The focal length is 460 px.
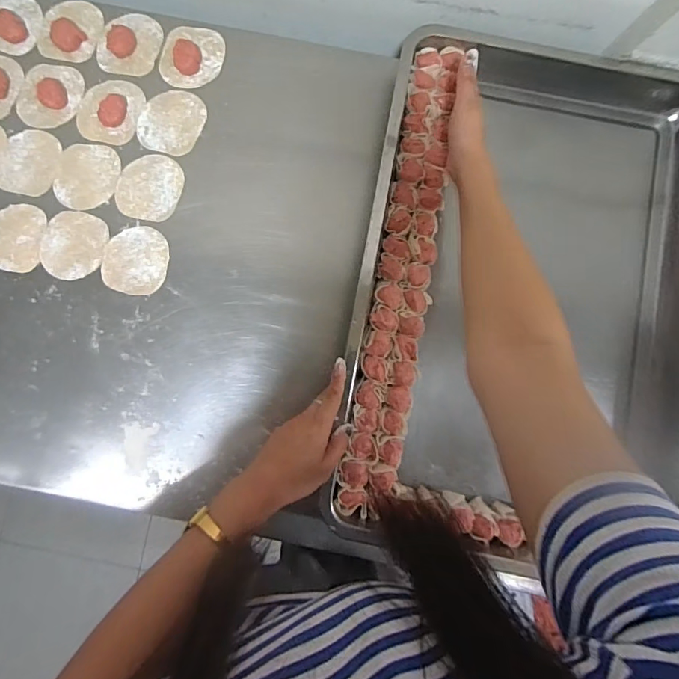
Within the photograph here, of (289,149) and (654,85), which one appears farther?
(654,85)

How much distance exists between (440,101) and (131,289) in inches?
17.15

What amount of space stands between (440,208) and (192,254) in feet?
0.999

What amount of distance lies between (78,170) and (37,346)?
221 mm

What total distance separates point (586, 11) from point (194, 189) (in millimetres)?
511

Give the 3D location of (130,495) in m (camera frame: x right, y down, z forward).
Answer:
(-0.240, 0.174, 0.517)

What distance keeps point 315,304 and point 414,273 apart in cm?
12.2

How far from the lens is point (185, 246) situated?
532 millimetres

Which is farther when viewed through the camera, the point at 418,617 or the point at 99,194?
the point at 99,194

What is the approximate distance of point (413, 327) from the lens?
526mm

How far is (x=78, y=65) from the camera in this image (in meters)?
0.521

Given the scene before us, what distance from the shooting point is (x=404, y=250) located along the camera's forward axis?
528 millimetres

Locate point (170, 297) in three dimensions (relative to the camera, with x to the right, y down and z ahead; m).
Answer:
(-0.207, -0.053, 0.531)

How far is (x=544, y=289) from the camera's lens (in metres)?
0.396

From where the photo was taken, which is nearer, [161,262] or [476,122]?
[476,122]

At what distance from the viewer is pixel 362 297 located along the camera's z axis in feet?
1.683

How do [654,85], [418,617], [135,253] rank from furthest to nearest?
[654,85] > [135,253] > [418,617]

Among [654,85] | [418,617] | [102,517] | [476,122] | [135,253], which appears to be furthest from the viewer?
[102,517]

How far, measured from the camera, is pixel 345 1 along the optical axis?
53.9 centimetres

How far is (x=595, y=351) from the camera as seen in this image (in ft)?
1.959

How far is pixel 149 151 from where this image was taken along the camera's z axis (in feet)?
1.738

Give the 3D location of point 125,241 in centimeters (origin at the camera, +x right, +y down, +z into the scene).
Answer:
(-26.4, -12.1, 52.3)

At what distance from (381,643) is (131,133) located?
571 mm
